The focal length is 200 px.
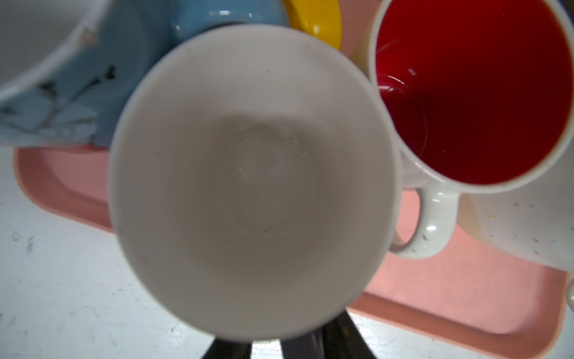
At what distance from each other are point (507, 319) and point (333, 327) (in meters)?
0.183

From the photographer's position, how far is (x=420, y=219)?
8.6 cm

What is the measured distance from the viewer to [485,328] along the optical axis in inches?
5.92

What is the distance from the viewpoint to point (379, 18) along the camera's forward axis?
7.1 centimetres

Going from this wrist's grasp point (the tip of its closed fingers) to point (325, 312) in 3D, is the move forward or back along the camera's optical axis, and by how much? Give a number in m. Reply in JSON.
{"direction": "back", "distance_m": 0.035}

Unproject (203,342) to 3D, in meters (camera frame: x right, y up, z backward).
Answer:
(-0.056, -0.107, -0.138)

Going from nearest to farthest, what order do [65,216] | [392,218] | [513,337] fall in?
[392,218], [65,216], [513,337]

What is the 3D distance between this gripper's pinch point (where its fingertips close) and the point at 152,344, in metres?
0.113

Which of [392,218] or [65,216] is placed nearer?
[392,218]

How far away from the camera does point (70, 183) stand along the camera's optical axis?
0.136 meters

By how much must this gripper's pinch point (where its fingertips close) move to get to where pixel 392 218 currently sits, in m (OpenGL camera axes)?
(0.033, 0.039, 0.033)

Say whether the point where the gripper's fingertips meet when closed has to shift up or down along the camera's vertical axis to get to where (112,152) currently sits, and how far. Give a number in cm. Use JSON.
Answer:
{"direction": "up", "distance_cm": 5.7}

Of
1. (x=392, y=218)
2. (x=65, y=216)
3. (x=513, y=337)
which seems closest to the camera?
(x=392, y=218)

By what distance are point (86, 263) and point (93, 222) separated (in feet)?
0.110

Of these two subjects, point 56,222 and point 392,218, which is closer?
point 392,218

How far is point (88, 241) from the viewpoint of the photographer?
0.450 feet

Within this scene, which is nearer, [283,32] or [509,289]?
[283,32]

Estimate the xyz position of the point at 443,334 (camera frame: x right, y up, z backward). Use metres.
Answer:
(0.110, -0.104, -0.141)

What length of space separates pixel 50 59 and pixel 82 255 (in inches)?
5.91

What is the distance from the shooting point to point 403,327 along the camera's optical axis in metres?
0.138

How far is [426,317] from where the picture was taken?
0.145 m

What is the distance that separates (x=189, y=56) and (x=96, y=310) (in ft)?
0.558

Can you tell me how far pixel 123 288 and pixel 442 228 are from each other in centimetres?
19.1

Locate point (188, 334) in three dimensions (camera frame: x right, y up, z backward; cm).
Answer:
(-6.7, -10.2, -13.8)

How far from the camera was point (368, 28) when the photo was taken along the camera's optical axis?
7.4cm

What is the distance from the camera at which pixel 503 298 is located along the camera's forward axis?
153 mm

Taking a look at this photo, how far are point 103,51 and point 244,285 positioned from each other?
74mm
